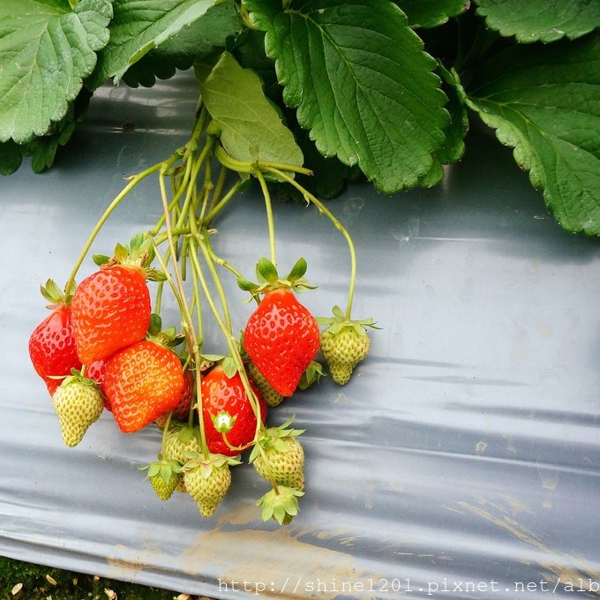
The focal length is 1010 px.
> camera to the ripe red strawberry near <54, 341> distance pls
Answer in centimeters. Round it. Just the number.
39
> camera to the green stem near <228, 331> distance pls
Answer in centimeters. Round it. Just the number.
38
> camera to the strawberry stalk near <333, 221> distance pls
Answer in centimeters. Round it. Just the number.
42
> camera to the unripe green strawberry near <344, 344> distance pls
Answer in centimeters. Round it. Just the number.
39
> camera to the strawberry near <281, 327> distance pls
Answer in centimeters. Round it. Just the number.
37
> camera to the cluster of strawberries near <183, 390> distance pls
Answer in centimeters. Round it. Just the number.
39
